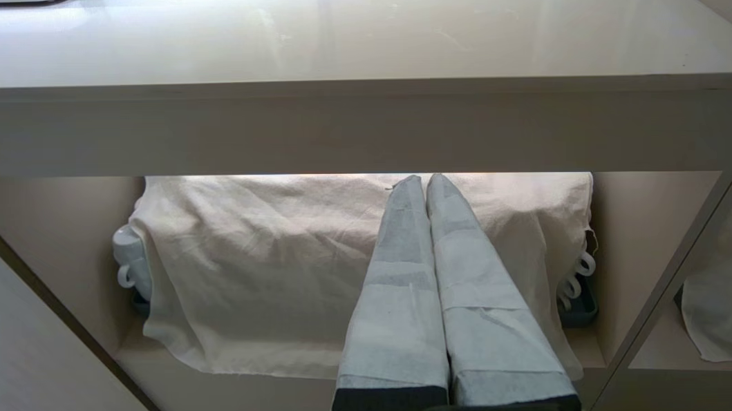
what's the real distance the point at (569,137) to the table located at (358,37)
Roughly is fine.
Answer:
approximately 220mm
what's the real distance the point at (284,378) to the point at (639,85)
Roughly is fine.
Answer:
approximately 662mm
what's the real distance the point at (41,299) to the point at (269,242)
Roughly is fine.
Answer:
approximately 314mm
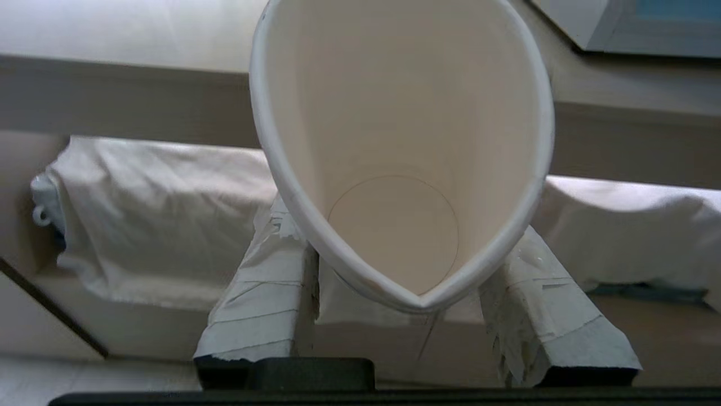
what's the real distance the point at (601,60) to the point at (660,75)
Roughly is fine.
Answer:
approximately 62mm
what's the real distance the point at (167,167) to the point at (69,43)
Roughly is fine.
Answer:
approximately 345mm
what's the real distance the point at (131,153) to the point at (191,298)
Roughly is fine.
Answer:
approximately 310mm
